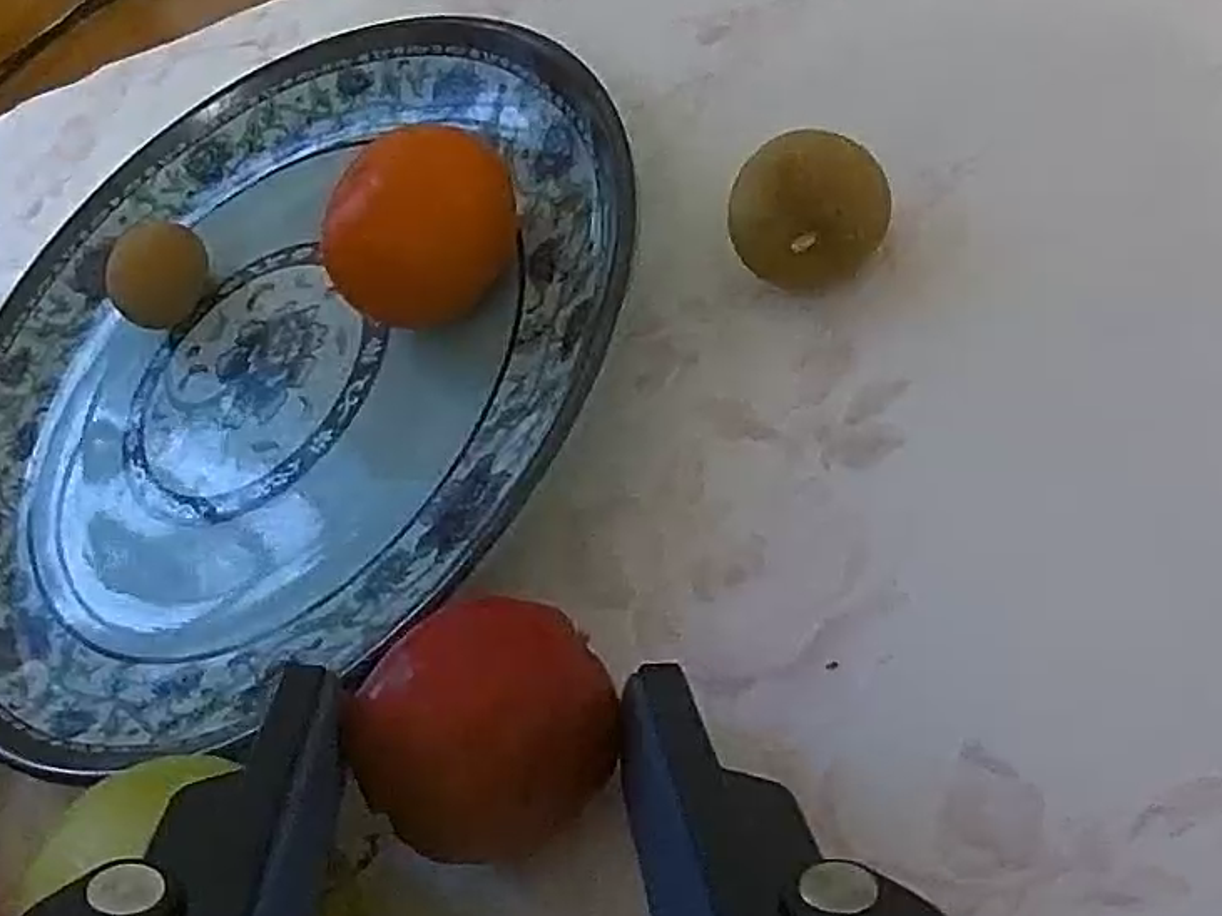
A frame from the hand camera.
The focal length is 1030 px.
Operator: relative to the small brown fruit at pixel (806, 201), is the red fruit at pixel (482, 729) left or right in the picture?
(A) left
(B) right
Robot: A
Operator: Which vertical direction in the image is the red fruit at pixel (482, 729) from the small brown fruit at pixel (806, 201)? Pick up or down.
(A) down
(B) up
Robot: A
Operator: Does the red fruit at pixel (482, 729) exceed the width that fits between gripper fingers opened to 20 millimetres?
(A) No
(B) Yes
Robot: B
